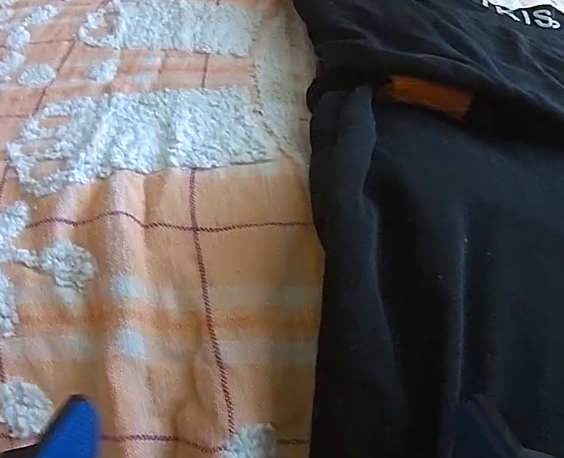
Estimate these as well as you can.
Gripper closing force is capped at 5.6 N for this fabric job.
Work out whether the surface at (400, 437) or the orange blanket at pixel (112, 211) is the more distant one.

the orange blanket at pixel (112, 211)

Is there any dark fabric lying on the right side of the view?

Yes, a black piece of fabric lies on the right.

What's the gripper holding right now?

Nothing, it looks empty.

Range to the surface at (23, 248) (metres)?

0.156 m

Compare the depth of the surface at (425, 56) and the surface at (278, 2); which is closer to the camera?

the surface at (425, 56)

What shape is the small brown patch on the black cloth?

Roughly rectangular

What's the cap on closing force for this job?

The closing force is capped at 5.6 N.

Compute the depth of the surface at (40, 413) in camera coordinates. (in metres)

0.129 m

